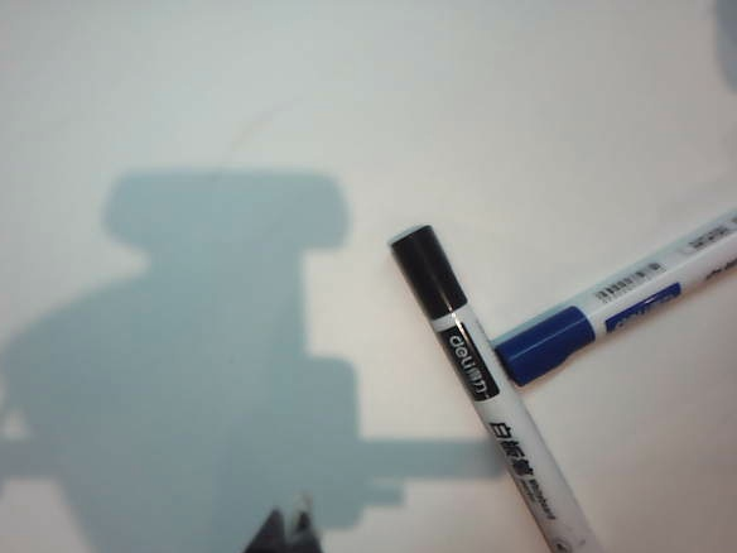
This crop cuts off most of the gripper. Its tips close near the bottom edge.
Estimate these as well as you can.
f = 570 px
The lateral move that lines the hand up with the black-capped marker at x=502, y=413 is 63 millimetres to the right.
The separation between the fingertips and the blue marker at x=616, y=313 measures 146 millimetres.
The distance between the lens and the black-capped marker at x=502, y=413 is 195 millimetres.
